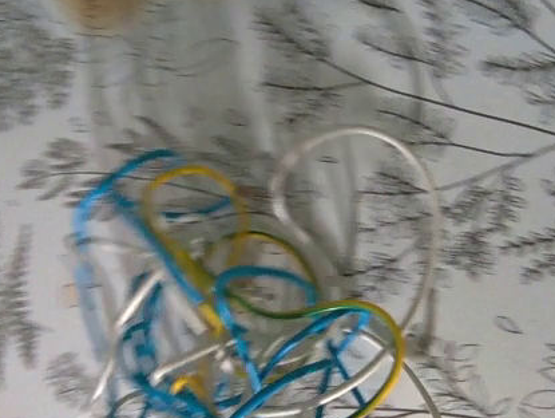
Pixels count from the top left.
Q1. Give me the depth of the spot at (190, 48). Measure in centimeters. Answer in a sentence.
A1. The depth is 15.3 cm.

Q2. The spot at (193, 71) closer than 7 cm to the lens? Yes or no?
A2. no

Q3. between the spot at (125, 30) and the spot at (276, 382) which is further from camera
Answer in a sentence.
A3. The spot at (125, 30) is more distant.

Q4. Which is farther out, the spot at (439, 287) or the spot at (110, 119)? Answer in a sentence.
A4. The spot at (110, 119) is the more distant one.

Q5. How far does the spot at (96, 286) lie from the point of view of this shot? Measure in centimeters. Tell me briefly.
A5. Estimated at 16.6 cm.

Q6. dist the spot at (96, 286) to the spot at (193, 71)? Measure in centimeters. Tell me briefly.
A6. 7.3 cm

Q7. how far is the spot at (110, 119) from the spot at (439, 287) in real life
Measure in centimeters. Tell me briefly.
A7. Just about 11.0 cm.

